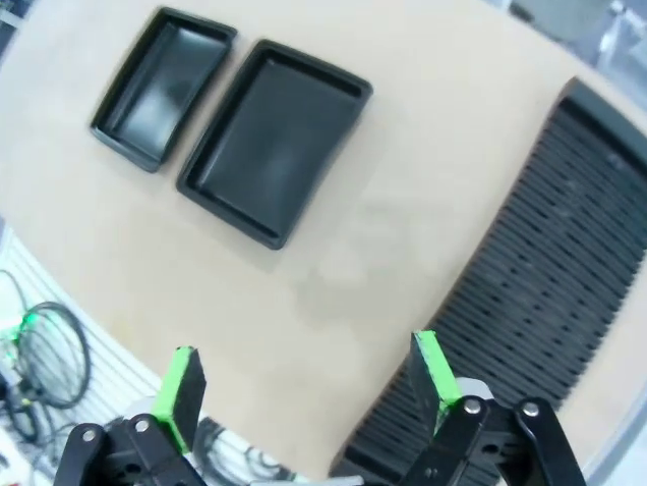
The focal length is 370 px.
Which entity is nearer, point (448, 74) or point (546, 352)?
point (546, 352)

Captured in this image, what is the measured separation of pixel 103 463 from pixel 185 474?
0.098 ft

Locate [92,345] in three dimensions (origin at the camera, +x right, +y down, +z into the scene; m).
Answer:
(-0.449, 0.196, 0.597)

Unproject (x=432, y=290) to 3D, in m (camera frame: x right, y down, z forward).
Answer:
(0.109, 0.047, 0.354)

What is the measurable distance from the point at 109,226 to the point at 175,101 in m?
0.179

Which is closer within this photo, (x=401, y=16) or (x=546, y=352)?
(x=546, y=352)

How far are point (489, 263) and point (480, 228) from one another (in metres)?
0.040

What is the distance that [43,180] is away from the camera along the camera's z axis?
0.444 m

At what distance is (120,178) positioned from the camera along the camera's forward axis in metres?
0.417

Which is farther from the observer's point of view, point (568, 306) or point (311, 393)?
point (311, 393)

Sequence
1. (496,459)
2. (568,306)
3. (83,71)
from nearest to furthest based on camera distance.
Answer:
(496,459) → (568,306) → (83,71)

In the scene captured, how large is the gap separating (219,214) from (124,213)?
15.4 cm

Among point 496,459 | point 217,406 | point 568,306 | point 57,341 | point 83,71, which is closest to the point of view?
point 496,459

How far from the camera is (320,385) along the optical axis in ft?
1.223

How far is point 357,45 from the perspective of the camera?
14.47 inches

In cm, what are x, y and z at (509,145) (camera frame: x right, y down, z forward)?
(19.2, -10.2, 34.1)

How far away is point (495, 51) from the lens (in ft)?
1.123

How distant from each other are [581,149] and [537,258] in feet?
0.413

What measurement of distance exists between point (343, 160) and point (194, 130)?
0.585ft

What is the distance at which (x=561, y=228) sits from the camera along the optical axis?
12.31 inches

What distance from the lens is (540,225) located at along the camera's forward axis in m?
0.315

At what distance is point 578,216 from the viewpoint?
30.8 centimetres

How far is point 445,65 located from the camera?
0.352 metres
